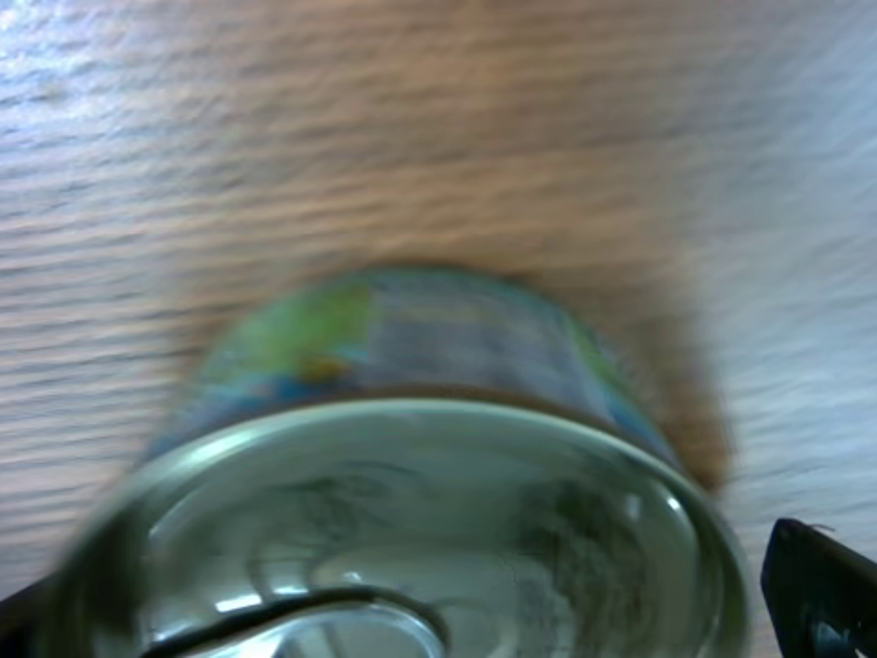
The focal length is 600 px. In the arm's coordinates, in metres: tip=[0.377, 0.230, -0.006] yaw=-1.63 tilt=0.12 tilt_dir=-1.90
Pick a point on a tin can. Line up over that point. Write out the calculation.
Tin can: pixel (408, 494)
Going straight down, the gripper lands at: (477, 544)
Gap right in the image: about -0.010 m
Gap up in the image: about 0.020 m
Image right, in the arm's axes = (cos(yaw), sin(yaw)) = (cos(-1.63), sin(-1.63)) = (-0.059, -0.998)
Image up, in the arm's axes = (-sin(yaw), cos(yaw)) = (0.998, -0.059)
Move = gap right * image right + gap up * image up = -0.010 * (-0.059, -0.998) + 0.020 * (0.998, -0.059) = (0.021, 0.009) m
Goal = tip + move = (0.377, 0.230) + (0.021, 0.009) = (0.398, 0.239) m
Distance to move = sqrt(0.021^2 + 0.009^2) = 0.023 m
Lined up already (within 0.02 m)? 0.023 >= 0.02, so no
